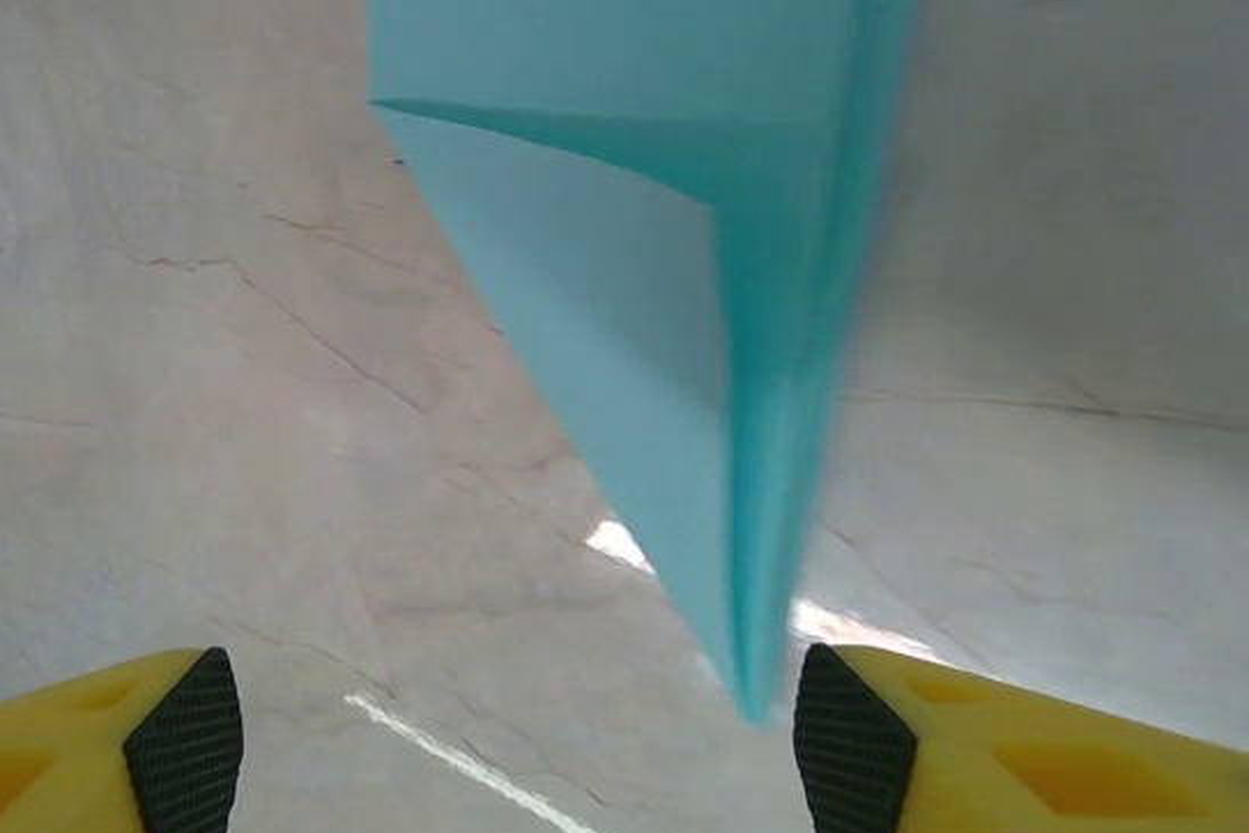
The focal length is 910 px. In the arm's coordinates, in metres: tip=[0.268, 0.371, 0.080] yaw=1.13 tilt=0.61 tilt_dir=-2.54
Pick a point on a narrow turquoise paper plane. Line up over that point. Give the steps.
Narrow turquoise paper plane: pixel (642, 3)
Where the gripper would land: (726, 505)
Gap right in the picture ≈ -0.015 m
Gap up in the picture ≈ 0.081 m
Picture right, in the arm's axes = (cos(yaw), sin(yaw)) = (cos(1.13), sin(1.13)) = (0.427, 0.904)
Picture up, in the arm's axes = (-sin(yaw), cos(yaw)) = (-0.904, 0.427)
Move = gap right * picture right + gap up * picture up = -0.015 * (0.427, 0.904) + 0.081 * (-0.904, 0.427) = (-0.080, 0.021) m
New position = tip + move = (0.268, 0.371) + (-0.080, 0.021) = (0.188, 0.392) m
Distance to move = sqrt((-0.080)^2 + 0.021^2) = 0.083 m
Lined up to begin with (within 0.02 m)? 0.083 >= 0.02, so no
